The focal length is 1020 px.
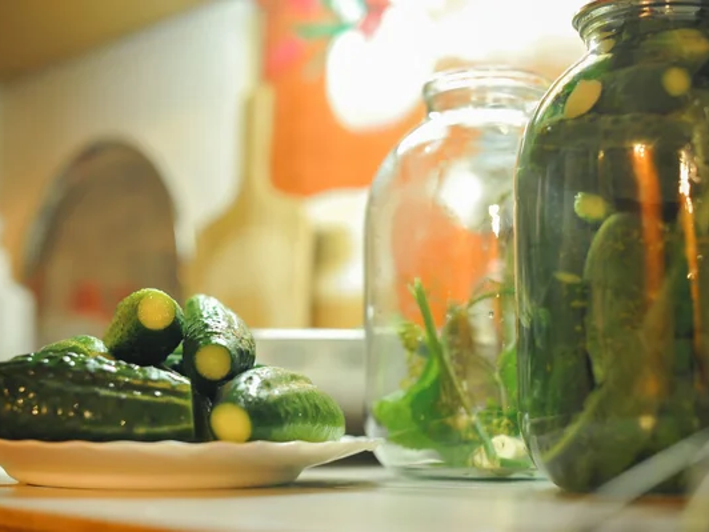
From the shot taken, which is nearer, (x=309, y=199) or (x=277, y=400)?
(x=277, y=400)

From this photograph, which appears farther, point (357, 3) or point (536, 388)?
point (357, 3)

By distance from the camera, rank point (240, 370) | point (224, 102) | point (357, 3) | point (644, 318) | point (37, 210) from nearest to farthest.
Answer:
point (644, 318) < point (240, 370) < point (357, 3) < point (224, 102) < point (37, 210)

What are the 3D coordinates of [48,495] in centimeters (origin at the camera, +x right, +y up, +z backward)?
(-15, -12, -52)

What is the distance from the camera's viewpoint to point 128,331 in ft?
1.99

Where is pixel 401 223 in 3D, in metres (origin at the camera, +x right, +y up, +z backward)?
(0.03, 0.03, -0.75)

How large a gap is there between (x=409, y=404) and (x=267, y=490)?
14 cm

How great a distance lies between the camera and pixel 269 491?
55cm

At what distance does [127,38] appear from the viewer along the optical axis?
220 centimetres

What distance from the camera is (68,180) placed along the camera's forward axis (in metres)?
2.33

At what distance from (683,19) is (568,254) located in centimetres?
14

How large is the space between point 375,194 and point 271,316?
100cm

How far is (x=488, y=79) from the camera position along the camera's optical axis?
28.3 inches

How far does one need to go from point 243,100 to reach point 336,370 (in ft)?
3.52

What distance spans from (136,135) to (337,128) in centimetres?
58

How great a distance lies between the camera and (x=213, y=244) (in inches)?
74.0

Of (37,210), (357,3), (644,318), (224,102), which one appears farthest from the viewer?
(37,210)

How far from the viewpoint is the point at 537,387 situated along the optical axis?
526mm

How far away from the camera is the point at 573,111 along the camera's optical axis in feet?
1.73

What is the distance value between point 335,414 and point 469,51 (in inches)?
39.9

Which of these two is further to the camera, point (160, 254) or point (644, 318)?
point (160, 254)

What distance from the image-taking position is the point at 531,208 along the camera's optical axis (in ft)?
1.79

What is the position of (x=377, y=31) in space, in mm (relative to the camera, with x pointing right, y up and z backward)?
(37, 371, -1615)
